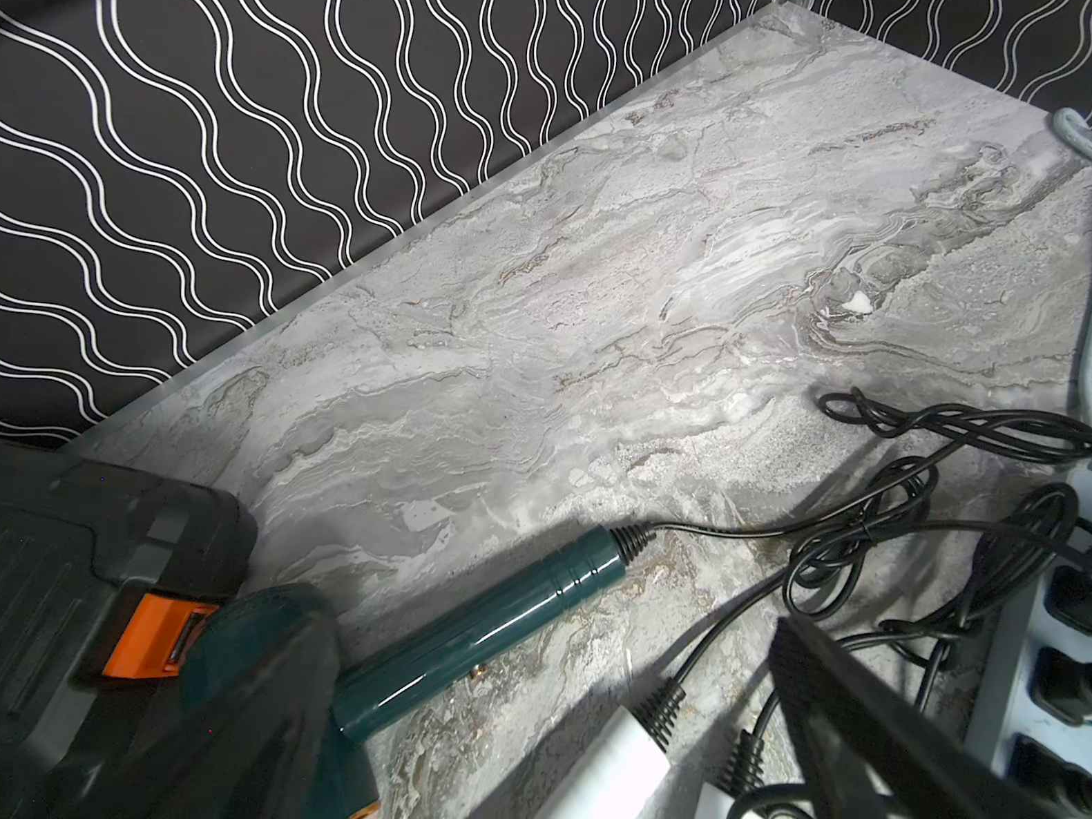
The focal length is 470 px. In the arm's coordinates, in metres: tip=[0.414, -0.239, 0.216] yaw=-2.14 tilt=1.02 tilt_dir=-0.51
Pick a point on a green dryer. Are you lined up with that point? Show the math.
Green dryer: at (477, 630)
Where the gripper would land if lowered straight down: (591, 668)
Gap right in the image ≈ -0.060 m
Gap up in the image ≈ 0.015 m
Image right, in the arm's axes = (cos(yaw), sin(yaw)) = (cos(-2.14), sin(-2.14)) = (-0.539, -0.842)
Image up, in the arm's axes = (-sin(yaw), cos(yaw)) = (0.842, -0.539)
Move = gap right * image right + gap up * image up = -0.060 * (-0.539, -0.842) + 0.015 * (0.842, -0.539) = (0.045, 0.042) m
Target = tip + move = (0.414, -0.239) + (0.045, 0.042) = (0.459, -0.197) m
Distance to move = sqrt(0.045^2 + 0.042^2) = 0.062 m
Lined up (within 0.02 m)? 0.062 >= 0.02, so no
